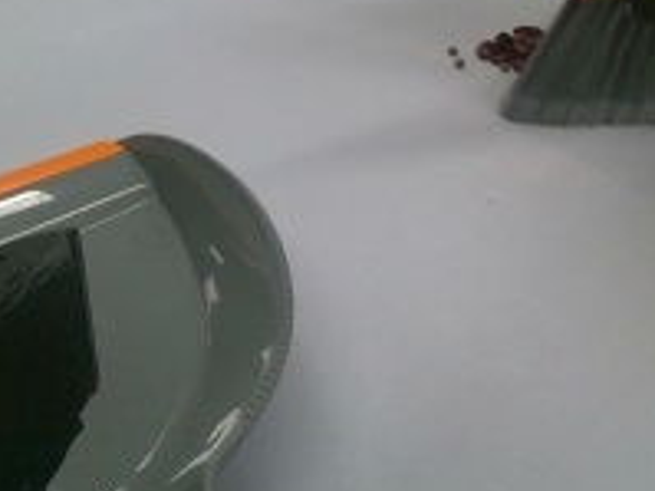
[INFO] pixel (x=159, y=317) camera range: 0.211m.
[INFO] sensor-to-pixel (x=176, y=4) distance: 0.368m.
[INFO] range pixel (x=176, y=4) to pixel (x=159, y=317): 0.215m.
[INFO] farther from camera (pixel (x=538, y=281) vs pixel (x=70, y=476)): Pixel (x=538, y=281).
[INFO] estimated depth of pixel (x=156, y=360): 0.199m.
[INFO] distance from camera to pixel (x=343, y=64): 0.341m.
